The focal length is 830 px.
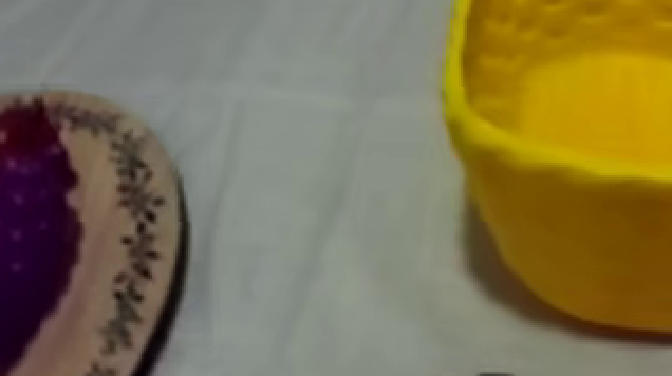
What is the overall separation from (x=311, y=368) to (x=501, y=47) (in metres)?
0.20

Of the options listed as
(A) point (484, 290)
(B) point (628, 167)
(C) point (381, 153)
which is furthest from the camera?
(C) point (381, 153)

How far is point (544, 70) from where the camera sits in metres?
0.45

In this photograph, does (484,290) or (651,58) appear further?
(651,58)

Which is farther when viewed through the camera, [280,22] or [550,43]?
[280,22]

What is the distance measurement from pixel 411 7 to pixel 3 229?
292 mm

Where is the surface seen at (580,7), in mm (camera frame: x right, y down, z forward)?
(134, -102, 437)

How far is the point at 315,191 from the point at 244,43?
0.15 metres

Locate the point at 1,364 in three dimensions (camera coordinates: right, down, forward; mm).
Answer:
(-163, 81, 363)

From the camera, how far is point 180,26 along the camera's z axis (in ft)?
1.81

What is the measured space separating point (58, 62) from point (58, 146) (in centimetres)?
13.9

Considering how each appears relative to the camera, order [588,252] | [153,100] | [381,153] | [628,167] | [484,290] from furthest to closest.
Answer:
[153,100] > [381,153] > [484,290] > [588,252] > [628,167]

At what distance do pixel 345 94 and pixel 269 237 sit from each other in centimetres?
11.0

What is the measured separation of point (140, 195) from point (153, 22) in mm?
185

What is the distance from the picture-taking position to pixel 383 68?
484mm

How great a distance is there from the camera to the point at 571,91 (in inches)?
17.29

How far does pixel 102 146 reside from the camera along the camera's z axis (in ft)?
1.50

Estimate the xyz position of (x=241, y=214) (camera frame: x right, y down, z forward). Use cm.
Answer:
(-4.8, 1.3, 41.6)

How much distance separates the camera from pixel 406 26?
51.0 centimetres

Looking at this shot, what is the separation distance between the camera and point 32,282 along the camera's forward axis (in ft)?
1.23

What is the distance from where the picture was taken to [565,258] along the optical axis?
29.9 centimetres

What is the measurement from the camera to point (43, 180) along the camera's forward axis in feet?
1.29

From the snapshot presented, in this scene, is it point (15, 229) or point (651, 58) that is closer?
point (15, 229)
